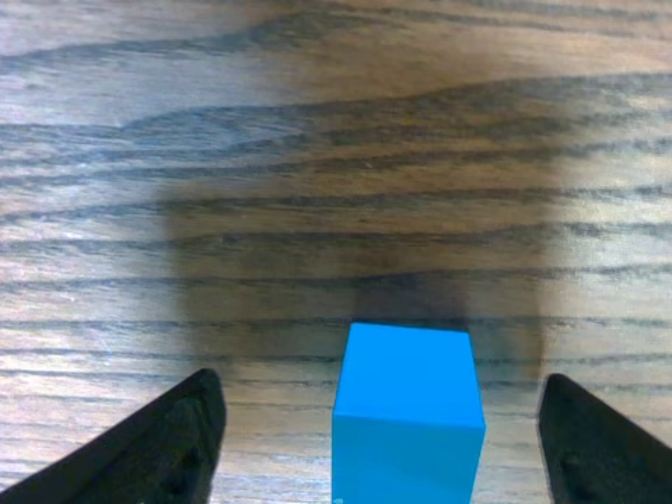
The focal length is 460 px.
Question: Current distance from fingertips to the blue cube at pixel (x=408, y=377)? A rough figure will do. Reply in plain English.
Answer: The gap between the jaw tips and the blue cube at pixel (x=408, y=377) is about 2 centimetres.

